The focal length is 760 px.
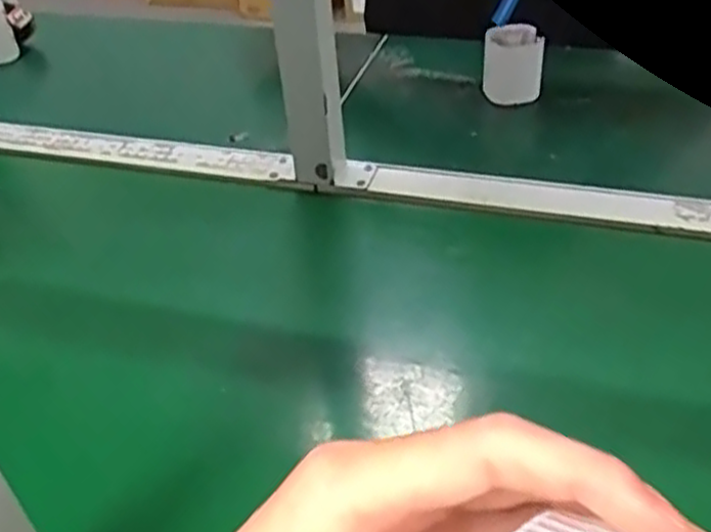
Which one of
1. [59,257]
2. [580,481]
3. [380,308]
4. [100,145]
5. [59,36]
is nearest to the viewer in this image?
[580,481]

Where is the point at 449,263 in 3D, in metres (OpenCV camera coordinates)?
(0.079, -0.002, 0.636)

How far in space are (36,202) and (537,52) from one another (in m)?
0.519

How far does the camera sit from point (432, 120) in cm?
78.2

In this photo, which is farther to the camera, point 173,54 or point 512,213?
point 173,54

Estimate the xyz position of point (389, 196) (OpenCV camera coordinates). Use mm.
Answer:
(31, -63, 691)

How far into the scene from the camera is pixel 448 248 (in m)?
0.646

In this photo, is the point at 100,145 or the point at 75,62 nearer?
the point at 100,145

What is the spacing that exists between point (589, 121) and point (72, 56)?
0.687 metres

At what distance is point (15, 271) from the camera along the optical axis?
66.5cm

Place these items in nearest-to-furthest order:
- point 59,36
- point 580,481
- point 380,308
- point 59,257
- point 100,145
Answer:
point 580,481 < point 380,308 < point 59,257 < point 100,145 < point 59,36

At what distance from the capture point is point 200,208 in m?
0.702

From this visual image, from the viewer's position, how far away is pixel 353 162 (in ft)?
2.325

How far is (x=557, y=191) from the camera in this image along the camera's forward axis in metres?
0.660

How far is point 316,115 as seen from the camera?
655 mm

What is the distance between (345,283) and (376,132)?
19.9 centimetres

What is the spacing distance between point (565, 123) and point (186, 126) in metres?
0.584

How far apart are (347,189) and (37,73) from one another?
56.4cm

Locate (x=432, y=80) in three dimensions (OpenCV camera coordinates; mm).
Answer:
(86, -207, 849)

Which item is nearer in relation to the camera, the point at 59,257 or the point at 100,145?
the point at 59,257

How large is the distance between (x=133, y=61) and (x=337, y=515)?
1012 mm

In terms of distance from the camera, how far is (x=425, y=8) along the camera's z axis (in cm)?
113.7

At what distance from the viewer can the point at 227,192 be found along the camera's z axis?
719 millimetres
